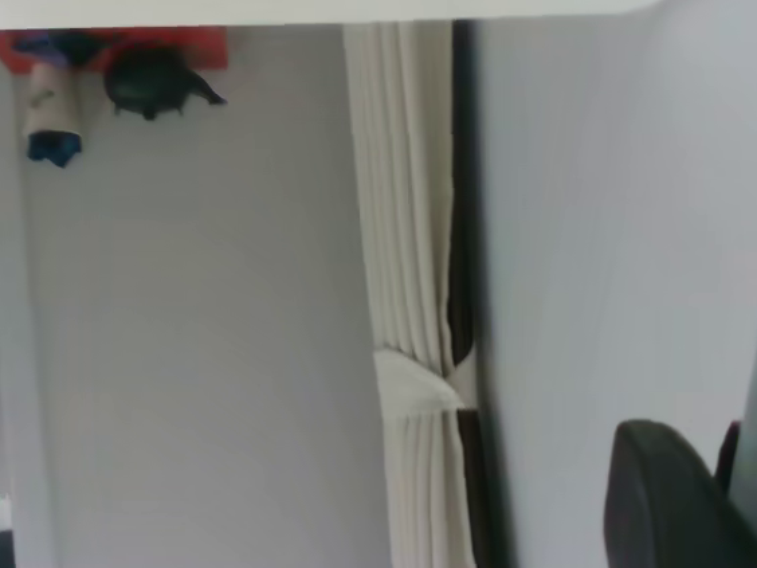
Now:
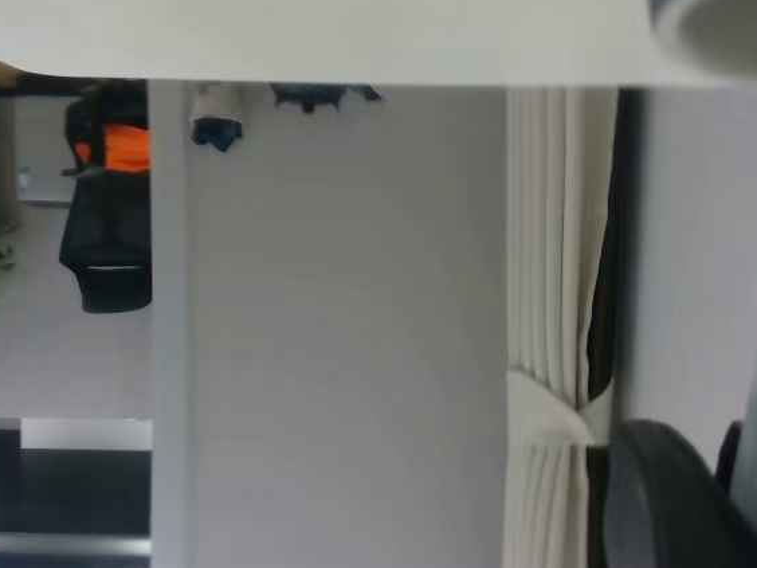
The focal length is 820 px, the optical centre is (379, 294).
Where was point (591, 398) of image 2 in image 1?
[456, 364]
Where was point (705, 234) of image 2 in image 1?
[538, 181]
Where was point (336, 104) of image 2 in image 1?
[179, 109]
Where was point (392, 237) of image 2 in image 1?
[249, 237]
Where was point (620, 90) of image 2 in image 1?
[450, 70]
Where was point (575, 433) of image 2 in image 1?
[444, 399]
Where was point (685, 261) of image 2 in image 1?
[524, 211]
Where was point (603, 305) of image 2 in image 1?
[457, 274]
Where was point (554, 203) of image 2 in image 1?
[402, 180]
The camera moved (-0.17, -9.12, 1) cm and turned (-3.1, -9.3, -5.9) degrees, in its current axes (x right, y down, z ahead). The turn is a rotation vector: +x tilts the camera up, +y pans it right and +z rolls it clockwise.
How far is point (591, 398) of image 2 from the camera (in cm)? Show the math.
Same point in image 1: (456, 364)
Lens distortion: small
Corrected for the turn = (456, 364) rotated by (3.1, 9.3, 5.9) degrees = (587, 336)
Parallax in y = 336 - 398 = -62 px
Pixels from centre = 336 - 294 = 42 px
Depth = (focal length * move down - pixels from centre * move ahead) / parallax = (820 * (-9.12) - 42 * 1) / (-62) = (-7478.4 - 42) / (-62) = -7520.4 / (-62) = 121.3 cm
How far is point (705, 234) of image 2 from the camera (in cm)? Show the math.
Same point in image 1: (538, 181)
Lens distortion: small
Corrected for the turn = (538, 181) rotated by (3.1, 9.3, 5.9) degrees = (698, 154)
Parallax in y = 154 - 234 = -80 px
Pixels from centre = 154 - 294 = -140 px
Depth = (focal length * move down - pixels from centre * move ahead) / parallax = (820 * (-9.12) - (-140) * 1) / (-80) = (-7478.4 - (-140)) / (-80) = -7338.4 / (-80) = 91.7 cm
